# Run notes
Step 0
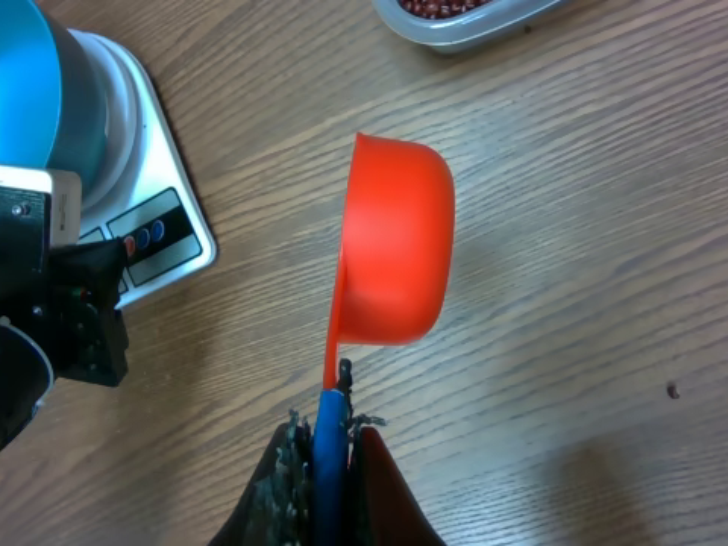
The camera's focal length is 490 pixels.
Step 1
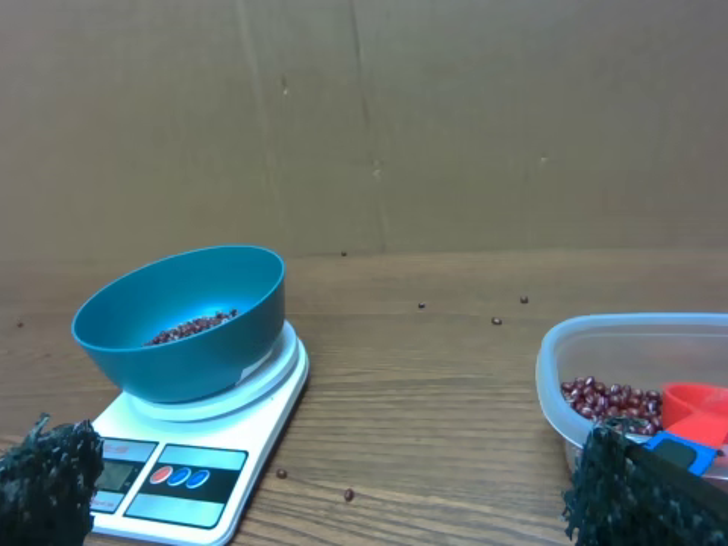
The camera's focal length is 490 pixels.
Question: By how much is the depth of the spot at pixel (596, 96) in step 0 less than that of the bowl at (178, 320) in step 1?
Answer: 14.6 cm

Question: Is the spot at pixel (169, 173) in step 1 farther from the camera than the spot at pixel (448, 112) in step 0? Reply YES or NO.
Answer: YES

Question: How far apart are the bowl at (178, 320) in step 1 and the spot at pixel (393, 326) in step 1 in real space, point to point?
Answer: 20.7 cm

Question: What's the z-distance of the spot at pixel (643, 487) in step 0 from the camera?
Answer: 30.8 cm

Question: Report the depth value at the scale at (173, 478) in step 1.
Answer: 32.1 cm

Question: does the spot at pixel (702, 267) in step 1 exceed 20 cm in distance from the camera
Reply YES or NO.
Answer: YES

